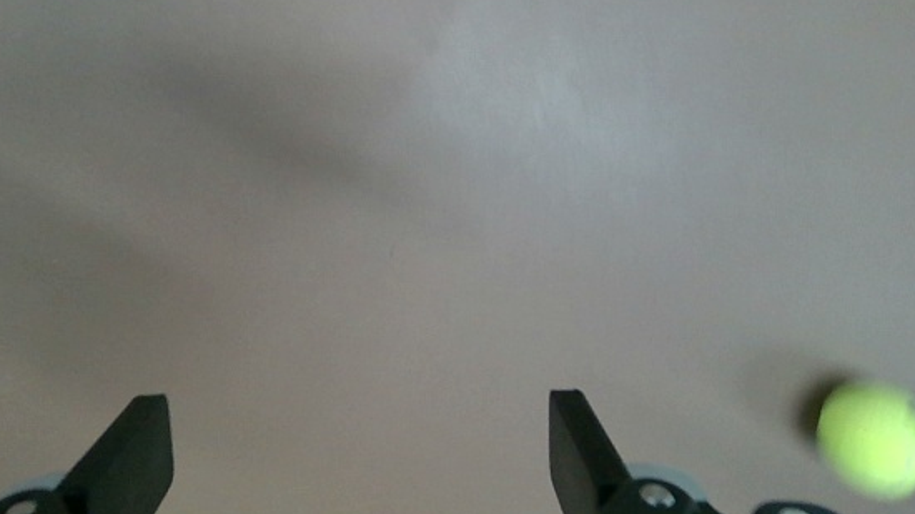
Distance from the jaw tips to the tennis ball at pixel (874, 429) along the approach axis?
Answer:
about 25 cm
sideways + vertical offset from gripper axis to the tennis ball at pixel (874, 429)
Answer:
33 cm right, 15 cm down
